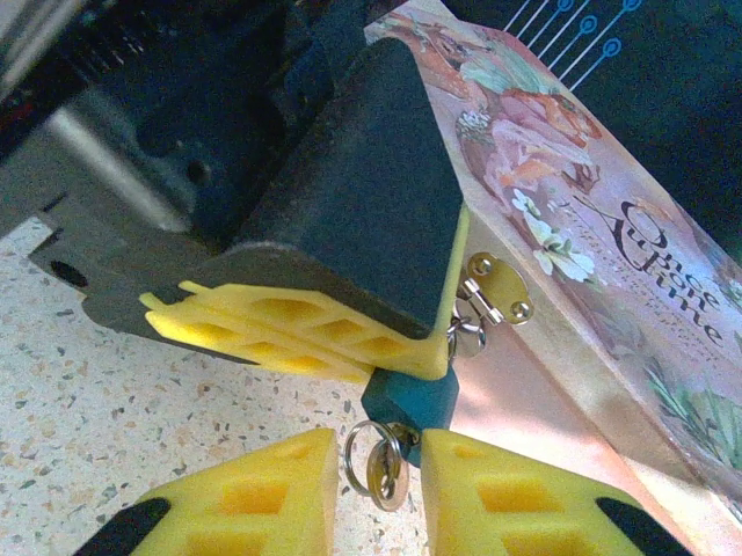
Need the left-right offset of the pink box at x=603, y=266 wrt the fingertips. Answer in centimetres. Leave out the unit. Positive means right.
7.4
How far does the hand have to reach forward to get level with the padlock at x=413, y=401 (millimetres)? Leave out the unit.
5
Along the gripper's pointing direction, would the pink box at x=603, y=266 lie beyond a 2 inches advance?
yes
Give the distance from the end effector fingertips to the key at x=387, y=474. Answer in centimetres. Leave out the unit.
0.5
